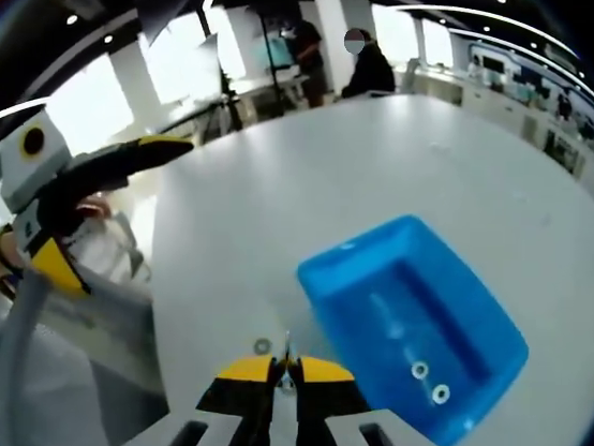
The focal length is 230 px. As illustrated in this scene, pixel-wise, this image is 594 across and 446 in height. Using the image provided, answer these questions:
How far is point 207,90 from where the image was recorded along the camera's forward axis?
0.670 meters

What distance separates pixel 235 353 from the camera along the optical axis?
0.174 metres

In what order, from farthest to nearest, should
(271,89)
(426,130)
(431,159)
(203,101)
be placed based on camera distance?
1. (271,89)
2. (203,101)
3. (426,130)
4. (431,159)

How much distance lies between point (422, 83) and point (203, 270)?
3428 mm

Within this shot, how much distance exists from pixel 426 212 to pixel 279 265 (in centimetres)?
20.5

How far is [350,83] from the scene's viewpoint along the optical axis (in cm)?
155.6

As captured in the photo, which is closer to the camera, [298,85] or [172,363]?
[172,363]

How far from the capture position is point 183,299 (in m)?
0.226

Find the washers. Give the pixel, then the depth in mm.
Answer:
[419, 369], 135 mm

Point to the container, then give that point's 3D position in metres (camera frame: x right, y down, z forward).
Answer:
(367, 294), at (0.066, 0.065, 0.198)

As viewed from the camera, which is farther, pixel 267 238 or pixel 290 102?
pixel 290 102

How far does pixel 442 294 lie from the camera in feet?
0.554

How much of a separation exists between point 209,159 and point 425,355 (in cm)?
57.3

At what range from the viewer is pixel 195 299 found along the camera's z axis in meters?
0.224

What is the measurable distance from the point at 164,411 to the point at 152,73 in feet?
14.095

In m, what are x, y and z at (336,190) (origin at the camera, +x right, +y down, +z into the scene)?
(0.058, -0.049, 0.333)

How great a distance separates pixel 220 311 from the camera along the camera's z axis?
0.209m

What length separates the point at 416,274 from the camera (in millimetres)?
198

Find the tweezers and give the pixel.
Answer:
(288, 346)

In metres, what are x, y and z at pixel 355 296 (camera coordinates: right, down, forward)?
(0.055, 0.067, 0.199)
